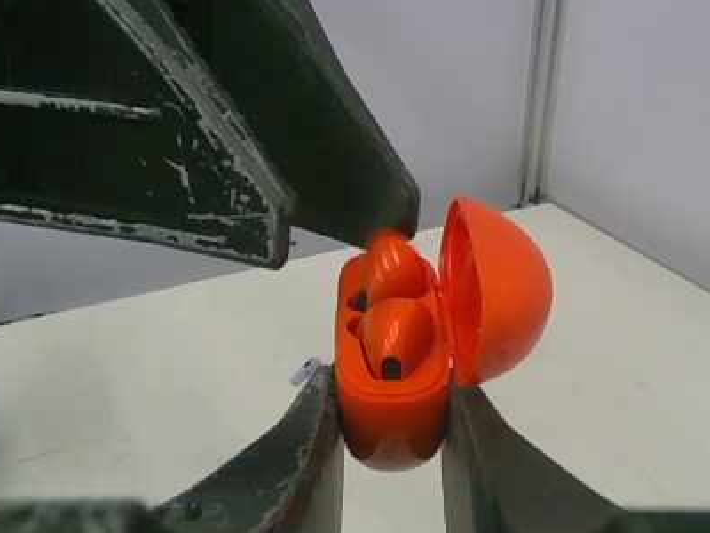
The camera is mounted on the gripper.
If the orange charging case at x=490, y=297 were shoved to the right across the picture, would it head toward the edge or the middle?
The edge
Which would take more wrapping paper to cover completely, the orange charging case at x=490, y=297 or the small orange earbud at x=394, y=333?
The orange charging case
Panning which way, right or left, would be sensible if you want the orange charging case at x=490, y=297 centred in the shot?
Right
